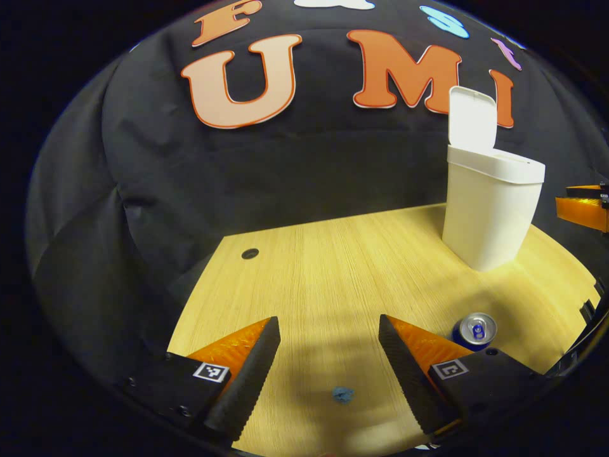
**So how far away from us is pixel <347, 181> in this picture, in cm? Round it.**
It's about 52 cm away.

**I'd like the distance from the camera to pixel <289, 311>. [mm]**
Somewhere near 316 mm.

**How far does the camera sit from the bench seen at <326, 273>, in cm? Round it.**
Roughly 39 cm.

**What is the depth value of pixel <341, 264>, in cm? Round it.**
The depth is 41 cm.

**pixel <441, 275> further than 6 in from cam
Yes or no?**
Yes.

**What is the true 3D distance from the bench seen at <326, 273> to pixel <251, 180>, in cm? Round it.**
roughly 34 cm

